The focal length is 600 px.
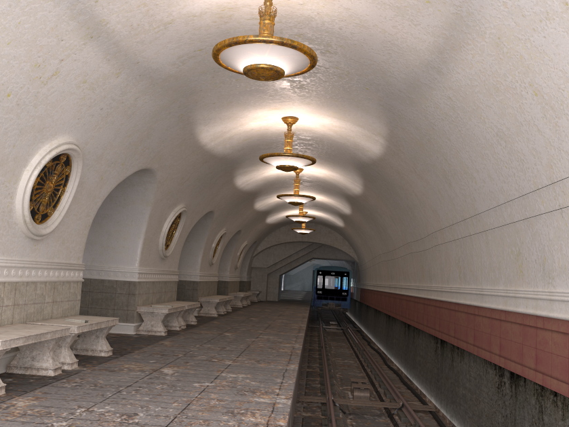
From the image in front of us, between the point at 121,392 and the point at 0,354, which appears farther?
the point at 121,392

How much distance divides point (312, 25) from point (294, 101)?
2964mm

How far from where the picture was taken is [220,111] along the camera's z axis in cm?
958

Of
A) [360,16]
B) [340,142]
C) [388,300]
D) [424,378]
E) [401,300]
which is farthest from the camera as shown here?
[388,300]

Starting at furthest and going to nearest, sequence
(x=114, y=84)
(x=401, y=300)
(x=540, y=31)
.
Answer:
(x=401, y=300), (x=114, y=84), (x=540, y=31)

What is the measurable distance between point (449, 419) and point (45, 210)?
24.0 feet

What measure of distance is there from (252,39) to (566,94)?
2580 mm

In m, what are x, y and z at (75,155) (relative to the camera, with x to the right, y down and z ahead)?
(-2.48, -0.69, 7.09)

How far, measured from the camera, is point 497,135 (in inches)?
247

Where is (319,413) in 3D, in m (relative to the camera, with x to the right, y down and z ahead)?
(0.58, 3.36, 10.10)

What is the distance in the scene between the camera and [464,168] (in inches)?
307

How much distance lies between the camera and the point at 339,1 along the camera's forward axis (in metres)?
6.01

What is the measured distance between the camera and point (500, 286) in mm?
7468

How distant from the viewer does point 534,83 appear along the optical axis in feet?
16.4

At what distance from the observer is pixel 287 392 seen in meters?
6.32

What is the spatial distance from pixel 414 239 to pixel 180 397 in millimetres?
8436

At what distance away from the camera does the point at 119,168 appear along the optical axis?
28.5 ft

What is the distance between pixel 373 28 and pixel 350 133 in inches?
175

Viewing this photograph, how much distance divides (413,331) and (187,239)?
6776 mm

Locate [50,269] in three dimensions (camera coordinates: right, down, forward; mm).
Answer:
(-2925, 695, 7431)

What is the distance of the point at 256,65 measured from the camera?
5.56 meters

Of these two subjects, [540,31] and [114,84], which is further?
[114,84]

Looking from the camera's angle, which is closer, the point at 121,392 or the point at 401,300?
the point at 121,392
